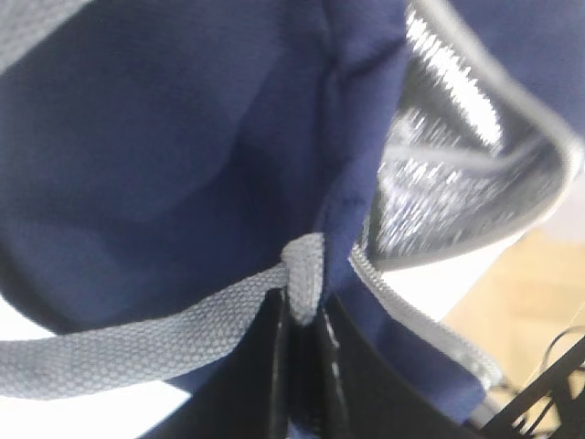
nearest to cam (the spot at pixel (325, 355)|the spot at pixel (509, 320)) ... spot at pixel (325, 355)
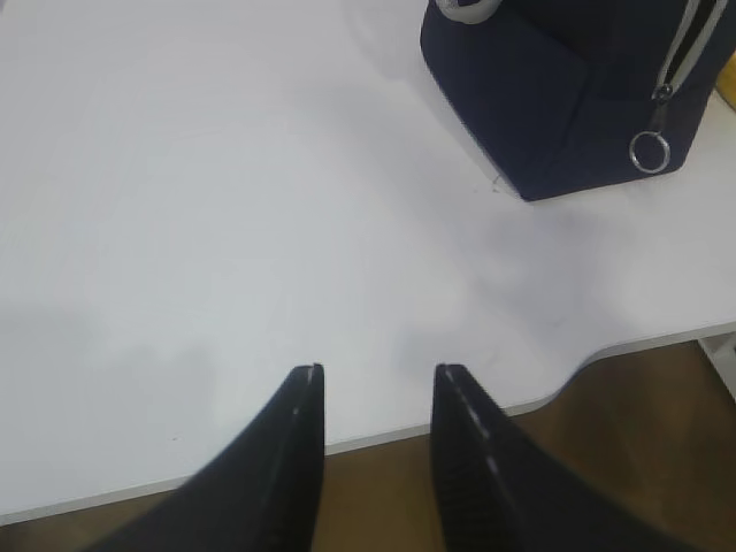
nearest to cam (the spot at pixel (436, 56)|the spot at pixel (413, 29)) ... spot at pixel (436, 56)
